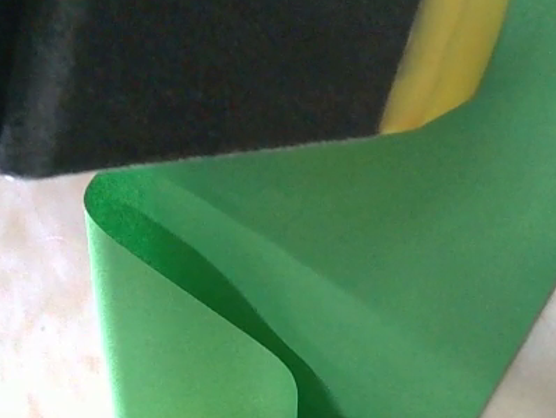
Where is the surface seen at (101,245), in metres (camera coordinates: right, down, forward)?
(-0.043, 0.009, 0.136)

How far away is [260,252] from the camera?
11.4cm

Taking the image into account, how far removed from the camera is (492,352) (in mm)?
84

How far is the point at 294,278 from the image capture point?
10.8cm

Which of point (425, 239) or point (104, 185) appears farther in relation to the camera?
point (104, 185)

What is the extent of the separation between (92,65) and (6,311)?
14.8 cm

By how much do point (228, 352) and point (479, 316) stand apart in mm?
49

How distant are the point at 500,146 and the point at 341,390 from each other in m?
0.050

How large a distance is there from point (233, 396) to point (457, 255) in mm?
51

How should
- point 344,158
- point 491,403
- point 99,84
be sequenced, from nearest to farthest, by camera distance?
point 99,84
point 491,403
point 344,158

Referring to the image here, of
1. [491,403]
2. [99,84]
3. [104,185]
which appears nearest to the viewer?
[99,84]

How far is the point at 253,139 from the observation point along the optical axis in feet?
0.169

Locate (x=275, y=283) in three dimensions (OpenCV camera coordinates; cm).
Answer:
(0.0, 1.5, 11.0)

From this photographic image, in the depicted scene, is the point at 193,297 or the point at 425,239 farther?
the point at 193,297

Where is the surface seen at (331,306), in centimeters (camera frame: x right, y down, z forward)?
(1.0, 1.8, 10.2)

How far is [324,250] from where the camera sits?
105 millimetres

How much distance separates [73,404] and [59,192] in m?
0.060

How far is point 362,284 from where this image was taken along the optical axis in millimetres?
99

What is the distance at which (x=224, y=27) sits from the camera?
4.8cm

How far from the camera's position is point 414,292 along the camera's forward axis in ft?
0.306

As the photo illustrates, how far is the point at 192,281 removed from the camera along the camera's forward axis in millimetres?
122

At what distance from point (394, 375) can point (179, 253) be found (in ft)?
0.187
